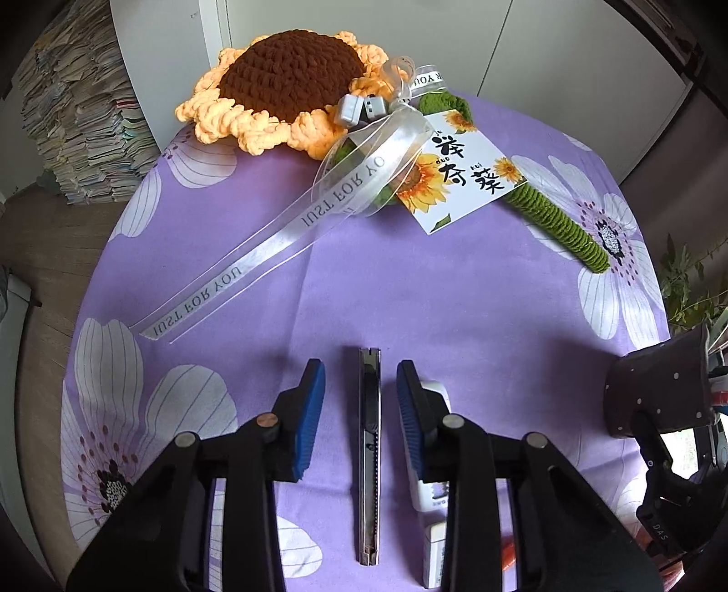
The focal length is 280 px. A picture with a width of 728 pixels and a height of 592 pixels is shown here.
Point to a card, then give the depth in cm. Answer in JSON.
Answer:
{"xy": [460, 173], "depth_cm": 17.0}

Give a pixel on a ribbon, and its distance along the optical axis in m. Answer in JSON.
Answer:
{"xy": [282, 242], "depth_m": 0.166}

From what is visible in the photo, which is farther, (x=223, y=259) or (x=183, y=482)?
(x=223, y=259)

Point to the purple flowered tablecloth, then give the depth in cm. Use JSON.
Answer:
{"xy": [410, 283], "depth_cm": 16.5}

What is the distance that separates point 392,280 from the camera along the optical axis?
164mm

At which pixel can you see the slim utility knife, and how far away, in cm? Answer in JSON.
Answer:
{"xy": [370, 456], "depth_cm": 12.0}

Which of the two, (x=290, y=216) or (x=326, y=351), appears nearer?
(x=326, y=351)

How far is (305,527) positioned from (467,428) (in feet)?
0.343

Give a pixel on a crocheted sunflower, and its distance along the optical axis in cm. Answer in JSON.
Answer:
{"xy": [287, 78], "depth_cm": 15.4}

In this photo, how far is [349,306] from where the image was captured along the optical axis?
15.5 cm

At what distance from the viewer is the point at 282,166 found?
0.638 feet

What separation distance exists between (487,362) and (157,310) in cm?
20.5

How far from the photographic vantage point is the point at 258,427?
73 mm

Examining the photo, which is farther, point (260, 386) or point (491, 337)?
point (491, 337)

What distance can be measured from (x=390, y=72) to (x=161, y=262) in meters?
0.211

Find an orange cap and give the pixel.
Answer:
[508, 558]

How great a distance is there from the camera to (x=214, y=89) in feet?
0.538

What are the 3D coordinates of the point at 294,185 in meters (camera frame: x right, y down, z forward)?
(-0.051, -0.082, 0.187)

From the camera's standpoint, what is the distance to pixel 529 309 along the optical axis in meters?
0.166

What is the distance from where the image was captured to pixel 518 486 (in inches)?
2.21

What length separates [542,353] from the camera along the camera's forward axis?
0.155 metres

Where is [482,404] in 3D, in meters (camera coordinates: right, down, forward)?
(0.066, 0.060, 0.139)

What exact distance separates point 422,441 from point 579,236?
21.0cm
